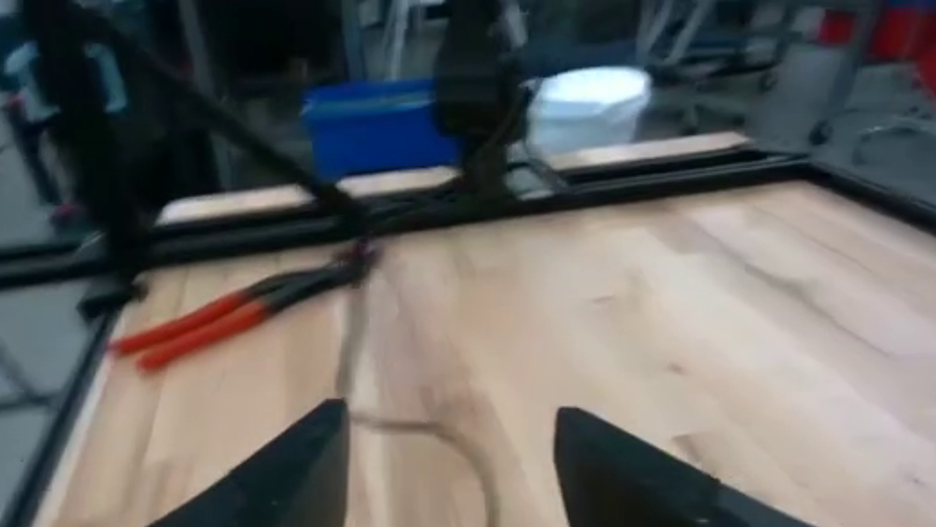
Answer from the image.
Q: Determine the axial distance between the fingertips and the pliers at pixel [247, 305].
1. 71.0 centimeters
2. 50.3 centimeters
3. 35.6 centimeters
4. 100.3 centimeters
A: 3
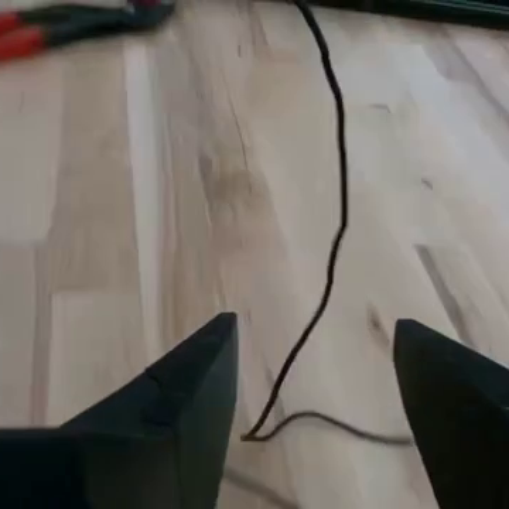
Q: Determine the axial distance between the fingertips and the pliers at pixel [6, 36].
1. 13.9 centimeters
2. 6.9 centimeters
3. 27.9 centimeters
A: 3
